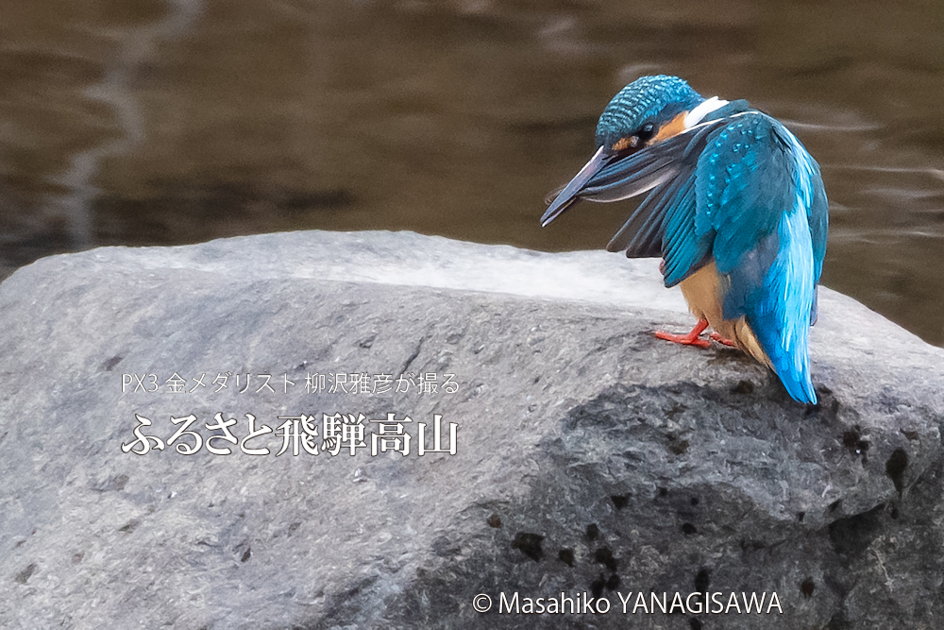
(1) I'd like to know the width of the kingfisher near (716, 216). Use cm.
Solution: 6.7cm
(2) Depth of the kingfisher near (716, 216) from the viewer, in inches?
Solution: 16.4in
